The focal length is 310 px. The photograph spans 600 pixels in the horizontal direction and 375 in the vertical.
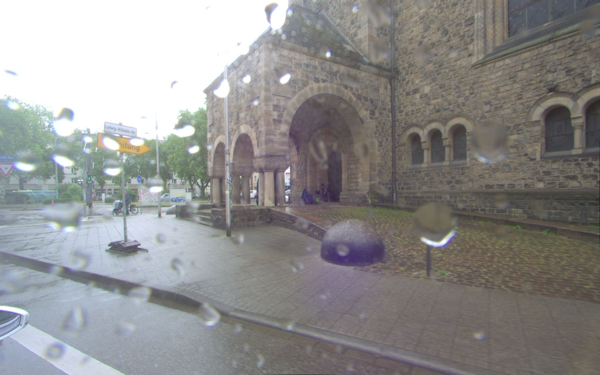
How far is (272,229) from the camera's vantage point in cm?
1004

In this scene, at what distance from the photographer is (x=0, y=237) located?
33.5 feet

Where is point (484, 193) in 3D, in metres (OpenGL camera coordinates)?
(6.96, -0.01, -11.61)

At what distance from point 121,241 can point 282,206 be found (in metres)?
5.33

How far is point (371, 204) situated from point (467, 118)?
5149mm

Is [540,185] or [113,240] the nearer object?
[113,240]

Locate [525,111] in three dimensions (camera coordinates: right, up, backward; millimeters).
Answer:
(7756, 2715, -10573)

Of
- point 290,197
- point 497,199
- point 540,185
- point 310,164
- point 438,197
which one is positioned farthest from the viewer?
point 290,197

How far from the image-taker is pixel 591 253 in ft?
19.3

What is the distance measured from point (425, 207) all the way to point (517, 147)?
410 cm

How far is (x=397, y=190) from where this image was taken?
15033 millimetres

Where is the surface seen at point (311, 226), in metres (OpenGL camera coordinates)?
(0.31, -0.88, -8.41)

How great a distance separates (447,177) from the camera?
12916 millimetres

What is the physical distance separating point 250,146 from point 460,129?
9.12 meters

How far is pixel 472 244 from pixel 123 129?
8.47 metres

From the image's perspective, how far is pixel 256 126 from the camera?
11.9m

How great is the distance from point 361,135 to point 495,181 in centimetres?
582

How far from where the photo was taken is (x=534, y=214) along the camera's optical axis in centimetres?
1031

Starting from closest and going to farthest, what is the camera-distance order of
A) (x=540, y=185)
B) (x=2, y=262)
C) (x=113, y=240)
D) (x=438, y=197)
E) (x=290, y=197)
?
(x=2, y=262), (x=113, y=240), (x=540, y=185), (x=438, y=197), (x=290, y=197)

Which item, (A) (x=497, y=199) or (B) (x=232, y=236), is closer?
(B) (x=232, y=236)

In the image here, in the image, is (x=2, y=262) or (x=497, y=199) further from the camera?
(x=497, y=199)

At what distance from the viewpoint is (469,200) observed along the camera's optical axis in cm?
1206

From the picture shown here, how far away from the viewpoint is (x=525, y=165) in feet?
34.8
